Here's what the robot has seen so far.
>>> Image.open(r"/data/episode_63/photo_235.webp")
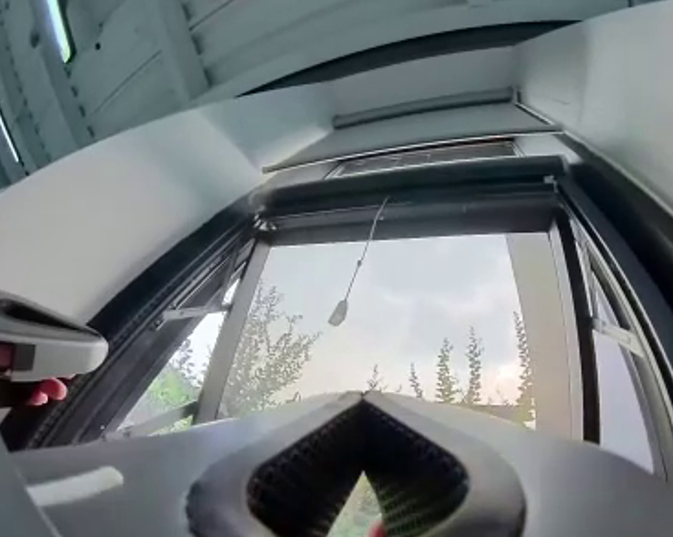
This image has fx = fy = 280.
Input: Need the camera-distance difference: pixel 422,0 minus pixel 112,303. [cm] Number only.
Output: 54
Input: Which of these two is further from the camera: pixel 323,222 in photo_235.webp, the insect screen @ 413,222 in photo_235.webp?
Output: pixel 323,222 in photo_235.webp
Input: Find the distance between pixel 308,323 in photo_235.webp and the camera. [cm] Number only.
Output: 56
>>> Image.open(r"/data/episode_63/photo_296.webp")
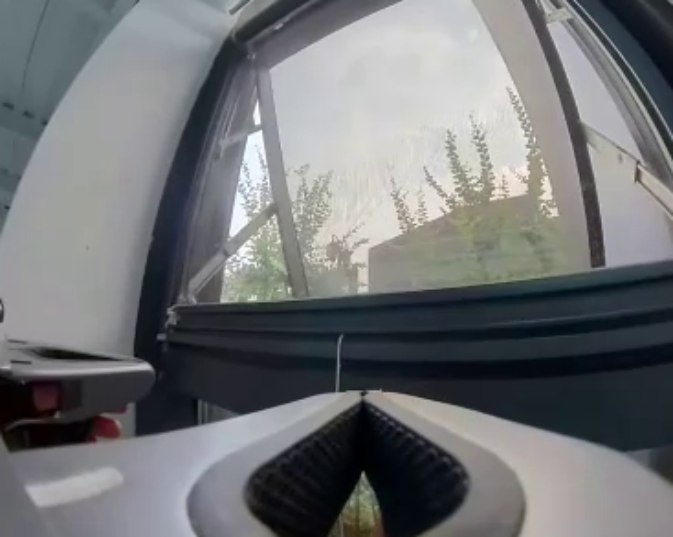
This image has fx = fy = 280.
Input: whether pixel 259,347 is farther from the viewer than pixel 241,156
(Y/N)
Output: N.
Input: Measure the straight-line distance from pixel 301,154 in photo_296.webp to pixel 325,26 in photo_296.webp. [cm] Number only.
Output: 34
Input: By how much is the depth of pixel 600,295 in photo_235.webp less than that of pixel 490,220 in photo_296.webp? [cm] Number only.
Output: 20
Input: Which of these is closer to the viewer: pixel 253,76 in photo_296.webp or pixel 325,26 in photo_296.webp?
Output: pixel 325,26 in photo_296.webp
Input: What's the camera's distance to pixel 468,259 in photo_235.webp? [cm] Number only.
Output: 49
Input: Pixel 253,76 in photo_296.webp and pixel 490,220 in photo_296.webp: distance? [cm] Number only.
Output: 71
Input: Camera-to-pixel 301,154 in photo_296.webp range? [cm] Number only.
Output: 68
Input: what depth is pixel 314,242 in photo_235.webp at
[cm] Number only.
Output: 66
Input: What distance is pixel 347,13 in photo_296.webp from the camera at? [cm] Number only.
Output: 52
